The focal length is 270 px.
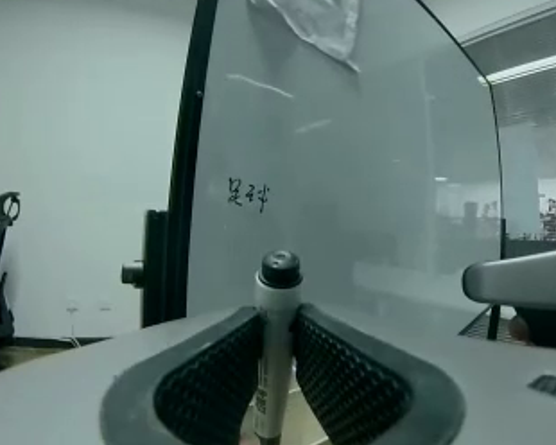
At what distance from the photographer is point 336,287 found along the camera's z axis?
35.7cm

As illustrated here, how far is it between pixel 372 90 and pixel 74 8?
246.2cm

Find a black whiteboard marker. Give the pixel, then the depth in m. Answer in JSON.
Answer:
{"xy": [275, 349], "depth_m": 0.109}

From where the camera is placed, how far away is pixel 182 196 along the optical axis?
9.22 inches

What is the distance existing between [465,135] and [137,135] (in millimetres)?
1988

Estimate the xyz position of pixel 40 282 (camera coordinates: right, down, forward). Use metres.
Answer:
(-1.551, 0.457, 1.466)

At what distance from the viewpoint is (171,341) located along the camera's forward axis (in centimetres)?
8.2

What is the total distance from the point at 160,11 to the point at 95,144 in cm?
129.9

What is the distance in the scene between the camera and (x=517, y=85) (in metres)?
1.315

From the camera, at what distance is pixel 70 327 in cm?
158.5

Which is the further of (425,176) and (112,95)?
(112,95)

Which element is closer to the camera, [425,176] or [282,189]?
[282,189]

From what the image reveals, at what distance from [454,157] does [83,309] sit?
2.202m

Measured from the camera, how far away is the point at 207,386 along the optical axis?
80mm

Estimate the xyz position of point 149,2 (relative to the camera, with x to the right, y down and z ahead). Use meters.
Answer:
(-1.125, -1.841, 1.715)

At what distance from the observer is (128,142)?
1759 mm

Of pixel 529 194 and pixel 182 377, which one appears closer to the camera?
pixel 182 377

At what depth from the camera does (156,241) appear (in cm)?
21.8
